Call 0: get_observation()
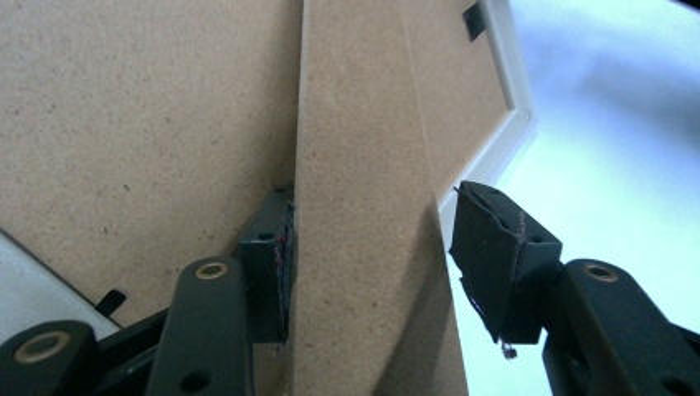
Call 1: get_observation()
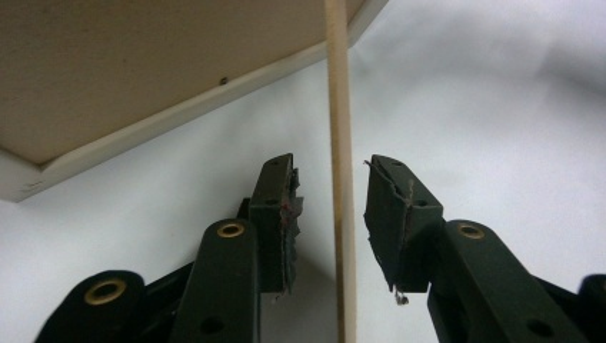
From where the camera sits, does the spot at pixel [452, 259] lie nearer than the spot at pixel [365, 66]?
yes
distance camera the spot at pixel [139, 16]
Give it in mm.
113 mm
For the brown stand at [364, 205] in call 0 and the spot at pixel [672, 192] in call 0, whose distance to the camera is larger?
the spot at pixel [672, 192] in call 0
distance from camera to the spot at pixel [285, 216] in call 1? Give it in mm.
81 mm
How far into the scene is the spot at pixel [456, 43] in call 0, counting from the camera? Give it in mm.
174 mm
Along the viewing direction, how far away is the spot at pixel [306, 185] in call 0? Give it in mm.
85 mm
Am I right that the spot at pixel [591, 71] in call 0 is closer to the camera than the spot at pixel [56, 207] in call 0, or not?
no
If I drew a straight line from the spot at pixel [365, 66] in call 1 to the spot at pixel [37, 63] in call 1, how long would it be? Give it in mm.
207 mm
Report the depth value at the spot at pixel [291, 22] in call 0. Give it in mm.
123 mm
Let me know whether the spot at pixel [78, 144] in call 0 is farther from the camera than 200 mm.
no
